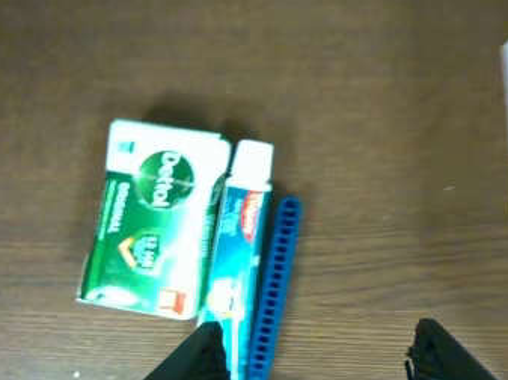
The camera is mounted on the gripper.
Query: Quick check: is the green Dettol soap box at pixel x=166, y=163 less than 3 cm wide?
Result: no
Query: Determine whether the green Dettol soap box at pixel x=166, y=163 must move left or right to become horizontally centred in the image.
Result: right
